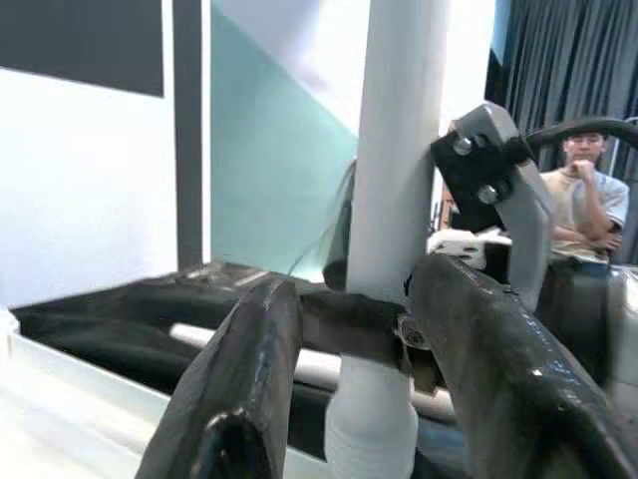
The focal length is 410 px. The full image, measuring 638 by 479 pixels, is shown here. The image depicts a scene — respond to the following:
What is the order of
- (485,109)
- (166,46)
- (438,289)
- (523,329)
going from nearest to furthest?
(523,329), (438,289), (485,109), (166,46)

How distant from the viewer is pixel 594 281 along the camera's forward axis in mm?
168

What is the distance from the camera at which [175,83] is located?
28.93 inches

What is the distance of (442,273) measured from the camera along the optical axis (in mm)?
90

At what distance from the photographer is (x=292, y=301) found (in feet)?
0.28

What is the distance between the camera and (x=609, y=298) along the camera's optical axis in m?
0.16

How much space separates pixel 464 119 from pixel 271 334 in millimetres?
113

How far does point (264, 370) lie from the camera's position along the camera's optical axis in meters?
0.06

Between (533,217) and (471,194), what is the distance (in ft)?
0.08

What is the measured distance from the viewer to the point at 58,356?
32.8cm

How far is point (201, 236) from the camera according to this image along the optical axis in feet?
2.75

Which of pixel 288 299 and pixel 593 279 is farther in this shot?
pixel 593 279

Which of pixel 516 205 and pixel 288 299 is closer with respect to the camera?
pixel 288 299

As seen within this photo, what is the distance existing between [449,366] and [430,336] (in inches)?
0.49

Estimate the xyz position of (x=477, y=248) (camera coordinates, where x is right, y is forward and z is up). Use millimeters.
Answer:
(58, 154, -3)

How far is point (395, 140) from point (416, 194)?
2.1cm

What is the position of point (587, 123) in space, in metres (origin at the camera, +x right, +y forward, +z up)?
(0.100, 0.153, 0.045)
